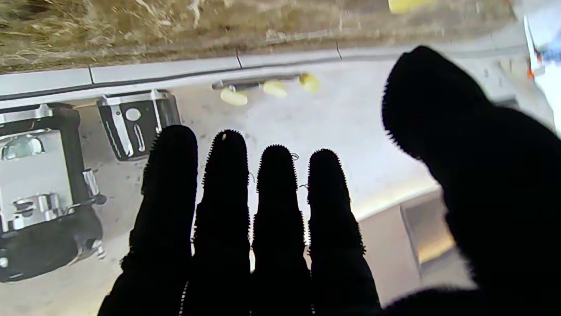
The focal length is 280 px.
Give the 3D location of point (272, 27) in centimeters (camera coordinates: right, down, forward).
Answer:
(-1.1, -20.2, 44.0)

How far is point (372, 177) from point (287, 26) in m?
0.312

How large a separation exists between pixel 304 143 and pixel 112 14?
1.098 feet

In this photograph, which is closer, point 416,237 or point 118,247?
point 118,247

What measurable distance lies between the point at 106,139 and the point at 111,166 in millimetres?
40

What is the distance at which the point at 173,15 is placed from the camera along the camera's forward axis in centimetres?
33.9

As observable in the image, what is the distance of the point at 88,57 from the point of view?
375mm

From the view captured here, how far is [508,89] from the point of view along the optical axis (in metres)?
0.826

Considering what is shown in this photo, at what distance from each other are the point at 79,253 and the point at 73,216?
0.154 feet

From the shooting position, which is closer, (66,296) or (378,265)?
(66,296)

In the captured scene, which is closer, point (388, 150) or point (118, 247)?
point (118, 247)

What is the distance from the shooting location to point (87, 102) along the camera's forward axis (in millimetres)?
408

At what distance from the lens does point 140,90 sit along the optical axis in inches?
17.33

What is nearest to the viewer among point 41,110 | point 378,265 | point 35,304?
point 35,304

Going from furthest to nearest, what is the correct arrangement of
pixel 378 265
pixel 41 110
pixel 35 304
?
pixel 378 265
pixel 41 110
pixel 35 304

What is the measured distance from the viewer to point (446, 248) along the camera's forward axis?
593mm

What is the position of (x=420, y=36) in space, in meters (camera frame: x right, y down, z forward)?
(0.328, -0.284, 0.658)

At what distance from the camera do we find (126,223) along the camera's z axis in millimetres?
377

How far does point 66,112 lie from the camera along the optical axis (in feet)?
1.301

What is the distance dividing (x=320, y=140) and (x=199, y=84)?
23.8 centimetres

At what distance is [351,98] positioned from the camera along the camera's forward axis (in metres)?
0.593

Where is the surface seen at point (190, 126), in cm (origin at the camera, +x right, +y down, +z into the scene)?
(-14.3, -5.1, 45.6)

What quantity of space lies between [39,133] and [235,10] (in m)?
0.308
